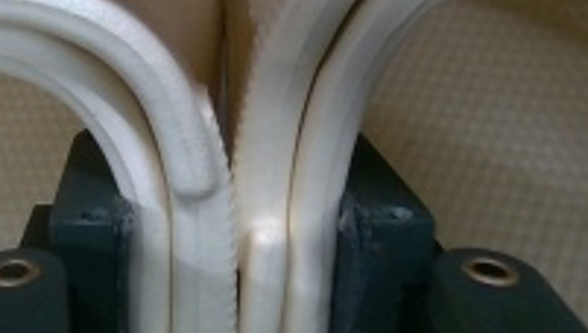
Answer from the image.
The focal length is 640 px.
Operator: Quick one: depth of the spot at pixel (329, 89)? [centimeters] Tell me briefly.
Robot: Estimated at 8.0 cm.
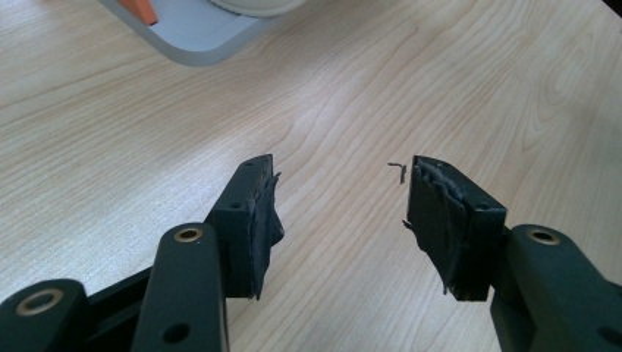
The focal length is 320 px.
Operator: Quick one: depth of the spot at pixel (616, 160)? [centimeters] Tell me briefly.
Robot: Estimated at 28.7 cm.
